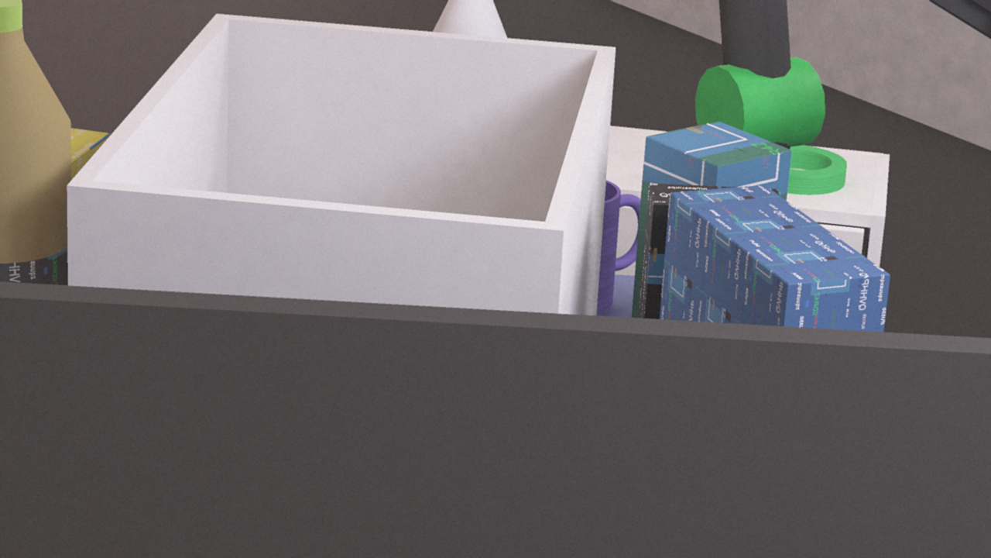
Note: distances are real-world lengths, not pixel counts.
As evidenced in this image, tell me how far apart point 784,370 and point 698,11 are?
483.6 centimetres

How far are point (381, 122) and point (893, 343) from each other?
740 millimetres

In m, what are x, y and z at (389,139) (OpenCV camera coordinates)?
(-0.080, -0.105, 1.878)

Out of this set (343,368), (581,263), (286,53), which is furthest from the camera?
(286,53)

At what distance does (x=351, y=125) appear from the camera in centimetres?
187.7

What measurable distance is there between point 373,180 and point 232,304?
27.22 inches

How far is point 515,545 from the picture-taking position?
124.1cm

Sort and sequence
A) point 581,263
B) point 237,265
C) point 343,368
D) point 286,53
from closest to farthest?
point 343,368 < point 237,265 < point 581,263 < point 286,53

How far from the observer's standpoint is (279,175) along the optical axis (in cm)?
189.9

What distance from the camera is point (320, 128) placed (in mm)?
1881

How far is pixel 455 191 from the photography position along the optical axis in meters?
1.886

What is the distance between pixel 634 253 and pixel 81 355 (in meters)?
0.836

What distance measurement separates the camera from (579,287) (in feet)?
5.497

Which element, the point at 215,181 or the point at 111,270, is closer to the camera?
the point at 111,270

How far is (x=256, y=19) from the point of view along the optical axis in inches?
73.33

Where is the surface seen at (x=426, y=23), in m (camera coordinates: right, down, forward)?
(-0.165, -0.608, 5.963)

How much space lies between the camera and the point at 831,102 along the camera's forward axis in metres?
5.534

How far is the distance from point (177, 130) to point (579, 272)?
29.9cm

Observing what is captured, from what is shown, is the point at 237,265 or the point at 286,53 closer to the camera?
the point at 237,265

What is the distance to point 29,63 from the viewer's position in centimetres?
154.5

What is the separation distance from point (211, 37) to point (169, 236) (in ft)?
1.121

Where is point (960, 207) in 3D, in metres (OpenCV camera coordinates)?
(0.915, -0.141, 4.922)

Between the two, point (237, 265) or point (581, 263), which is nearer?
point (237, 265)
